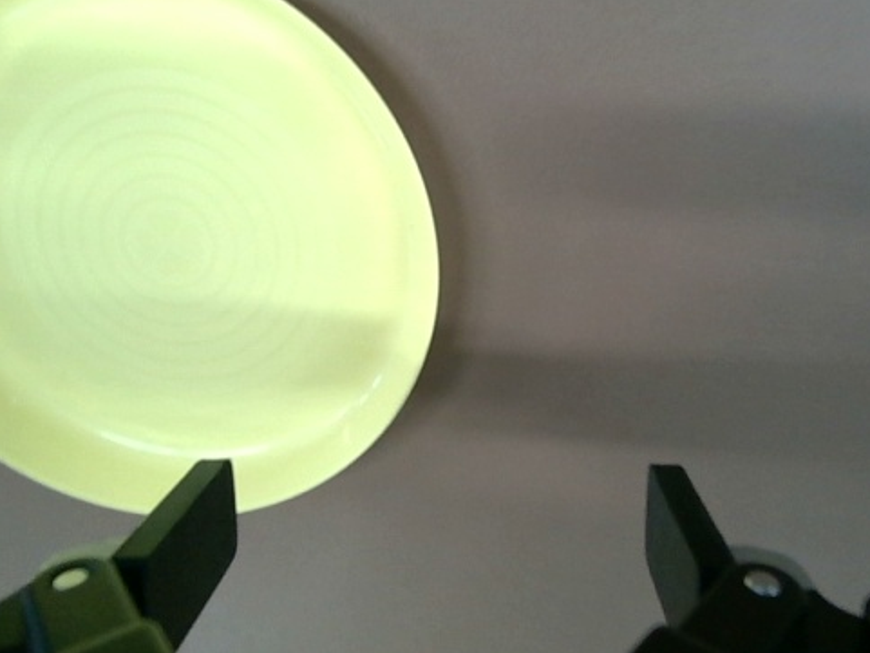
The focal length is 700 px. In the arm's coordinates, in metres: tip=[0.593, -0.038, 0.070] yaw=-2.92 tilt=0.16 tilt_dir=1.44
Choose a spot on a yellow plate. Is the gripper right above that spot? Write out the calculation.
Yellow plate: pixel (163, 227)
Spot straight below the gripper: (472, 348)
Offset right in the image ≈ -0.099 m
Offset up in the image ≈ 0.043 m
Image right, in the arm's axes = (cos(yaw), sin(yaw)) = (cos(-2.92), sin(-2.92)) = (-0.976, -0.220)
Image up, in the arm's axes = (-sin(yaw), cos(yaw)) = (0.220, -0.976)
Move = offset right · image right + offset up · image up = -0.099 · (-0.976, -0.220) + 0.043 · (0.220, -0.976) = (0.106, -0.020) m
Target = tip + move = (0.593, -0.038) + (0.106, -0.020) = (0.699, -0.058) m
Length of the move = √(0.106² + (-0.020)²) = 0.108 m
Lined up (within 0.02 m)? 0.108 ≥ 0.02, so no
